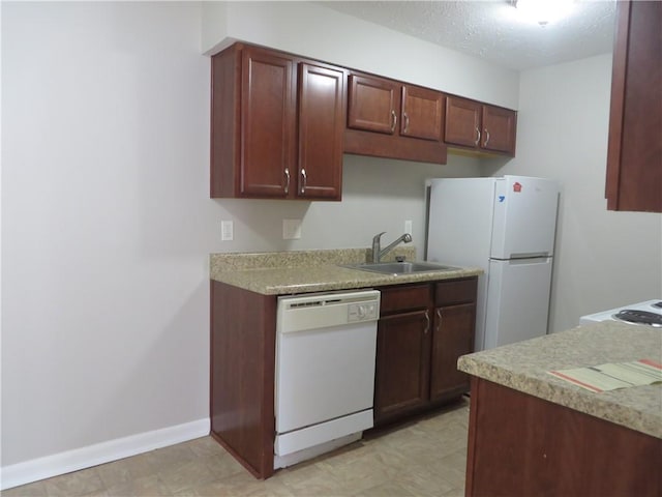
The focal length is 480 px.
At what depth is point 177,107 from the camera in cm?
253

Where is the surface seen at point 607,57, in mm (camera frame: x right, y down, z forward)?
(1887, -1301, 3307)

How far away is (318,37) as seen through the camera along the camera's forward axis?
2611mm

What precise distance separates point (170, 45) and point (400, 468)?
8.00 feet

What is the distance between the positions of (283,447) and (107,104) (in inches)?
72.7

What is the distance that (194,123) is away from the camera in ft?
8.49

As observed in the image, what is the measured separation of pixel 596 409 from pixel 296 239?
2202mm

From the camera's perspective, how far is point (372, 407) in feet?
8.68

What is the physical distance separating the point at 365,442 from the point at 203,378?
98 cm

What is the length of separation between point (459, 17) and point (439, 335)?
1.86 m

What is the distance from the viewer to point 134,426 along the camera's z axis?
8.27 ft

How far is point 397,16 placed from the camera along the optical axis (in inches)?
108

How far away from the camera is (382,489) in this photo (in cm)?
225

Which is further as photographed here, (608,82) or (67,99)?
(608,82)

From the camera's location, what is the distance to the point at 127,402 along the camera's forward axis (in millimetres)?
2490

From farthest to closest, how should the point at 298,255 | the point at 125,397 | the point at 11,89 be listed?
the point at 298,255 → the point at 125,397 → the point at 11,89

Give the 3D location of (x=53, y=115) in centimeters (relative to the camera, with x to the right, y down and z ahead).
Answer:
(-125, -60, 219)

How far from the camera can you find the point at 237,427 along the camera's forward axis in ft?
8.15

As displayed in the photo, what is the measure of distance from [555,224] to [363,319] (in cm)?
196

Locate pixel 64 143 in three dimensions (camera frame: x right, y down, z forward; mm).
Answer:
(-1221, -481, 2223)

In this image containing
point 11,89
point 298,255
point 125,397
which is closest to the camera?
point 11,89

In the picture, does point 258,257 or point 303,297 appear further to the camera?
point 258,257

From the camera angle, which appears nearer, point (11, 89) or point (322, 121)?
point (11, 89)
